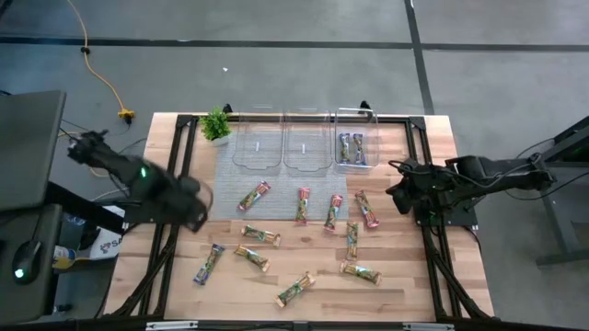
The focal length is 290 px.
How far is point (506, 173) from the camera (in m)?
0.713
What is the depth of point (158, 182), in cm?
62.3
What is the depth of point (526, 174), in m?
0.737
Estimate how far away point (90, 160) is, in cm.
73.4
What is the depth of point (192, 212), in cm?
66.3
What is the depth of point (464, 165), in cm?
71.4
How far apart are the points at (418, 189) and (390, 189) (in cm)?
9.4
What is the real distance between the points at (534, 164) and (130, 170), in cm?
95.4
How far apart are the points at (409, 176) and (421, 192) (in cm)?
6.5
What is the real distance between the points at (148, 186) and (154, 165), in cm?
4.6
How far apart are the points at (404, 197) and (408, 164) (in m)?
0.093
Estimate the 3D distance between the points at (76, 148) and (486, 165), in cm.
95.4
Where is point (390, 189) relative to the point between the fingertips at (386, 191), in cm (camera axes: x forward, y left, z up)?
-2.7, -0.5, 0.8
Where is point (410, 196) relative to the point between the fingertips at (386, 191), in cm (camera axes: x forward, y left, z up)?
-7.9, -4.6, -0.6
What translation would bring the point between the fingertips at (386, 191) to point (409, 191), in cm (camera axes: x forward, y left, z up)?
-9.0, -3.6, 0.8
